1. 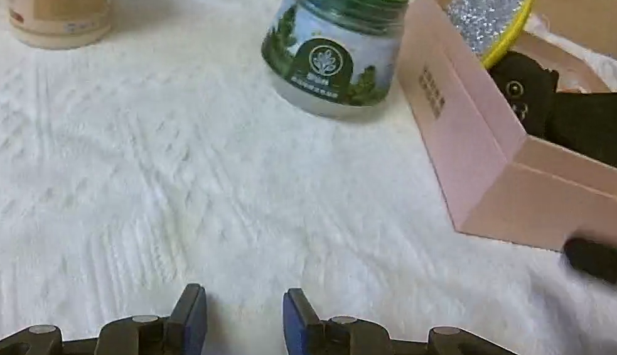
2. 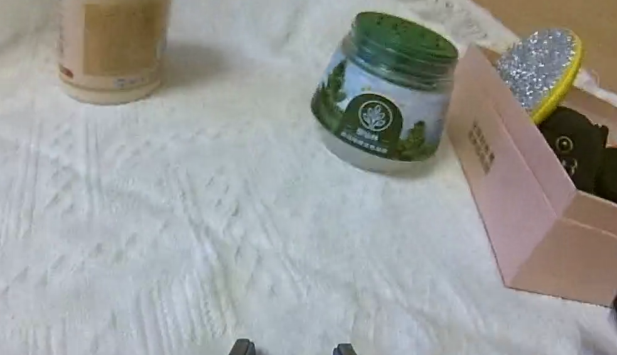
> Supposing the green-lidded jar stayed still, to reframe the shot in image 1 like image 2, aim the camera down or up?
up
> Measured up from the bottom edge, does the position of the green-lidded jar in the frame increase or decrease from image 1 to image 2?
decrease
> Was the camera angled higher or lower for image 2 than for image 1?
higher
